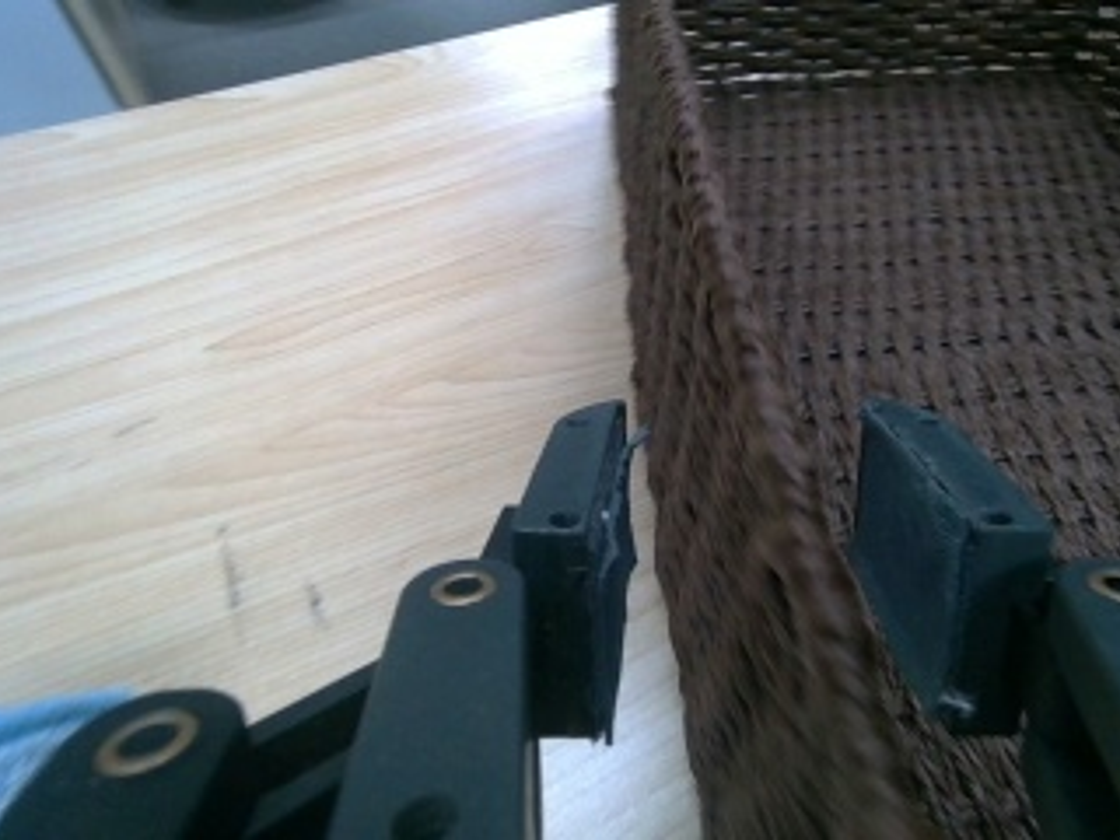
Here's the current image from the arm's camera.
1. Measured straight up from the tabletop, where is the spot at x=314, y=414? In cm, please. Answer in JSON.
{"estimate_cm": 0.0}
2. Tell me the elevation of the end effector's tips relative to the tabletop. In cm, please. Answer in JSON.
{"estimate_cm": 11.7}
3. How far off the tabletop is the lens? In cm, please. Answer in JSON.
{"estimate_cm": 21.2}
